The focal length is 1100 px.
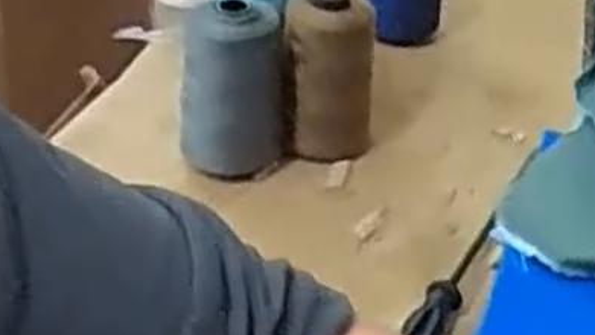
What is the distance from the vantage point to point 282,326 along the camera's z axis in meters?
0.312

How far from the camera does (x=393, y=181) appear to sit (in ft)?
2.403

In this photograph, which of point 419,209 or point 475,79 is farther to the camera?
point 475,79

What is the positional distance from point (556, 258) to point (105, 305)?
0.404m

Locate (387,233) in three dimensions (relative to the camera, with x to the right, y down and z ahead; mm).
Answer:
(58, 43, 715)

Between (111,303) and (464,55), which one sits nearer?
(111,303)

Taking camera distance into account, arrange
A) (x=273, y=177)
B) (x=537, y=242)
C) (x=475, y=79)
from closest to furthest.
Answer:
(x=537, y=242) → (x=273, y=177) → (x=475, y=79)

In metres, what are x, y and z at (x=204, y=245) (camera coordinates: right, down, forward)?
(-0.027, 0.023, 0.316)

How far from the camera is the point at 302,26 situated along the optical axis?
27.85 inches

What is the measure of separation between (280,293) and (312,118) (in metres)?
0.407

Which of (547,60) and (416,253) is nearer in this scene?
(416,253)

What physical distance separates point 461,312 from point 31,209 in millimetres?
404

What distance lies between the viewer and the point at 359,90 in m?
0.710

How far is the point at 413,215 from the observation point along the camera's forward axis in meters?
0.719

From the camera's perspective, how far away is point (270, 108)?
0.698 meters

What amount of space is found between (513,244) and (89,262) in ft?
1.354

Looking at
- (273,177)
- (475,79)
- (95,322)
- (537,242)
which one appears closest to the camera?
(95,322)

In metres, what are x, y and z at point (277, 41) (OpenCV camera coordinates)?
(-0.012, -0.078, 0.679)

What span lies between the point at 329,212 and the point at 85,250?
438mm

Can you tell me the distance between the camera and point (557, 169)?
2.278ft

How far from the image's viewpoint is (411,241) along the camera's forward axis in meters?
0.714

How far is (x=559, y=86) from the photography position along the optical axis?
0.805m

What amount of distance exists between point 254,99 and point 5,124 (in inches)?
16.03
